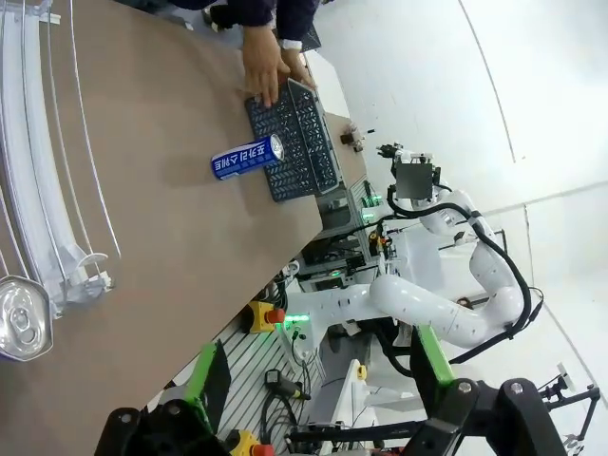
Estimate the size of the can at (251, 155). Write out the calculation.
Real span ≈ 14.2 cm
Edge pixels: (211, 169), (281, 146)
Apparent span = √((281 − 211)² + (169 − 146)²) = 74 px
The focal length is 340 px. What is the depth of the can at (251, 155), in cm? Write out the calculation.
Distance from the camera = focal length × real span ÷ apparent span = 340 × 14.2 ÷ 74 = 65.2 cm
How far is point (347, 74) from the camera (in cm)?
424.0
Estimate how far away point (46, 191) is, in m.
0.293
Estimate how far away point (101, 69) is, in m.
0.387
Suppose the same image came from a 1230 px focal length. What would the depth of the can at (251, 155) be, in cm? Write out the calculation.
Distance from the camera = focal length × real span ÷ apparent span = 1230 × 14.2 ÷ 74 = 236.0 cm
